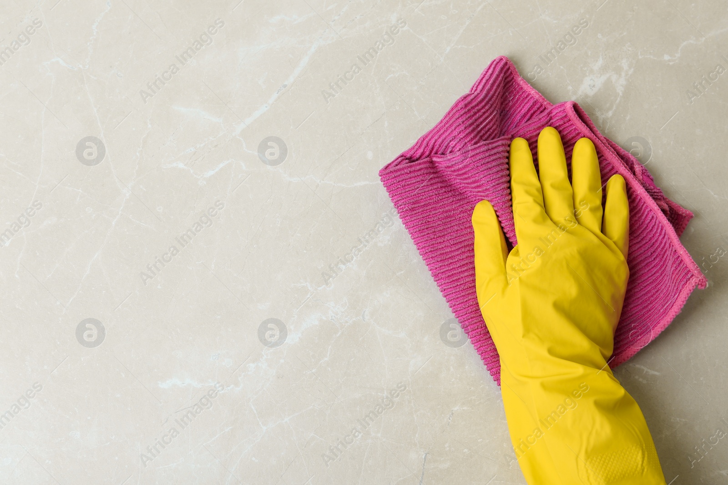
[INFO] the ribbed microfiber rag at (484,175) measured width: 10.0 inches.
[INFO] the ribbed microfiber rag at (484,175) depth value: 18.9 inches.
